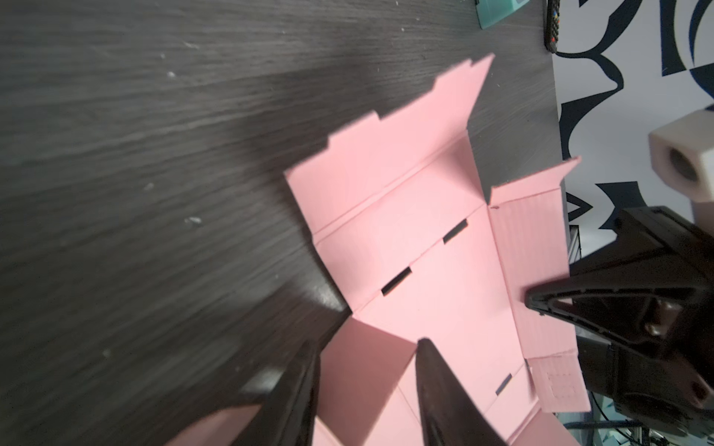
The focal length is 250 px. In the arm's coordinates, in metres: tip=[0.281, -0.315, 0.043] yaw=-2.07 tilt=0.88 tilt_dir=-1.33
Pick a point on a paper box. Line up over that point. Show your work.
Paper box: pixel (432, 257)
Where the gripper would land: (345, 347)
Error right in the image ~ 0.061 m
Error up in the image ~ 0.031 m
Image right, in the arm's axes = (cos(yaw), sin(yaw)) = (cos(-2.07), sin(-2.07)) = (-0.479, -0.878)
Image up, in the arm's axes = (-sin(yaw), cos(yaw)) = (0.878, -0.479)
Move = error right * image right + error up * image up = 0.061 * (-0.479, -0.878) + 0.031 * (0.878, -0.479) = (-0.002, -0.068) m
Goal = tip + move = (0.281, -0.315) + (-0.002, -0.068) = (0.279, -0.383) m
Distance to move = sqrt((-0.002)**2 + (-0.068)**2) = 0.068 m
Already lined up (within 0.02 m)? 0.068 >= 0.02, so no
